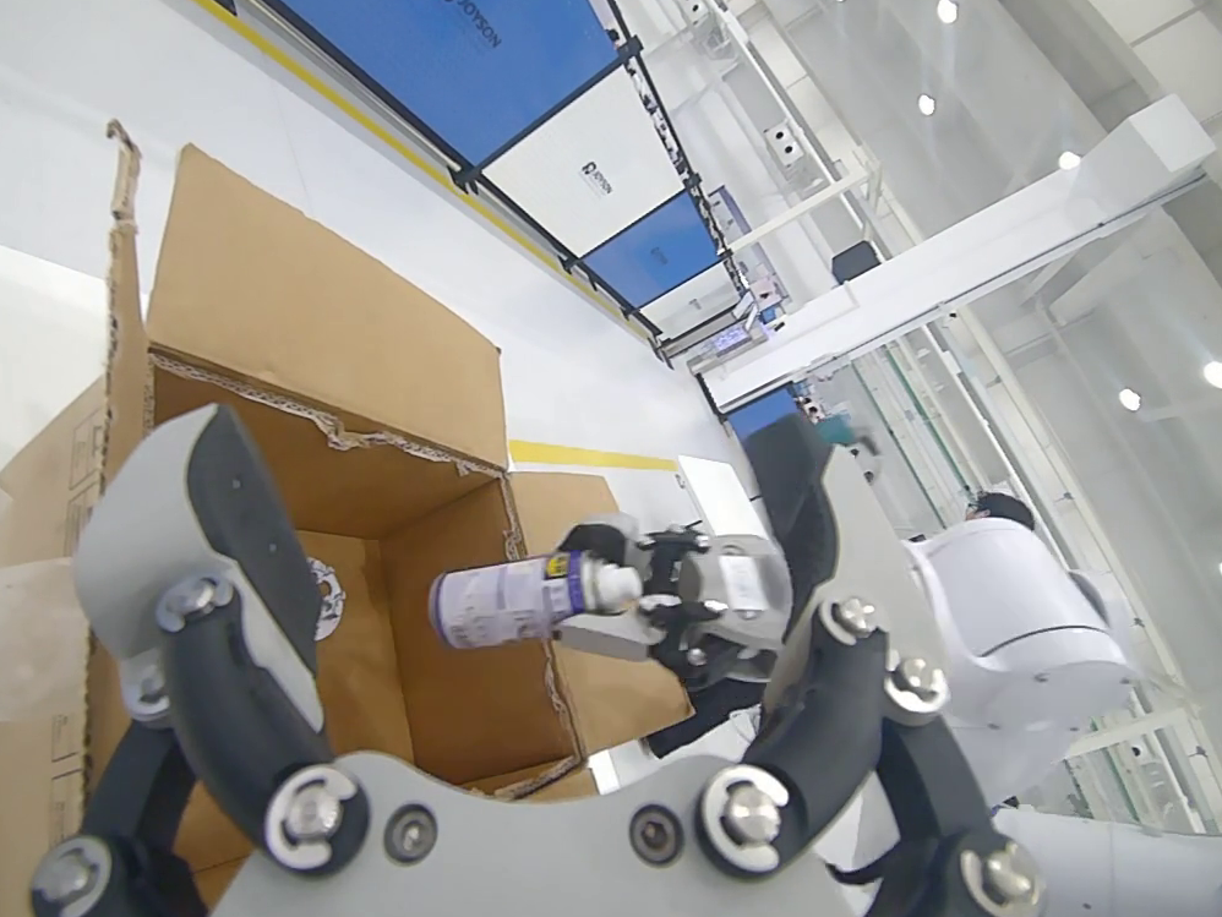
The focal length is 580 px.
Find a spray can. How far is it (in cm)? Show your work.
Position in the image: (513, 599)
Edge pixels: (431, 617), (640, 579)
Size in the image = √((640 − 431)² + (617 − 579)²) = 212 px
Actual size ≈ 11.2 cm
Distance = focal length × actual size ÷ size in the image = 580 × 11.2 ÷ 212 = 30.6 cm
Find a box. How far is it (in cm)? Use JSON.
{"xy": [366, 393], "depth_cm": 38.3}
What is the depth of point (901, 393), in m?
6.881
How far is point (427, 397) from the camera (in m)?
0.439
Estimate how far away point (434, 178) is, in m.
2.879
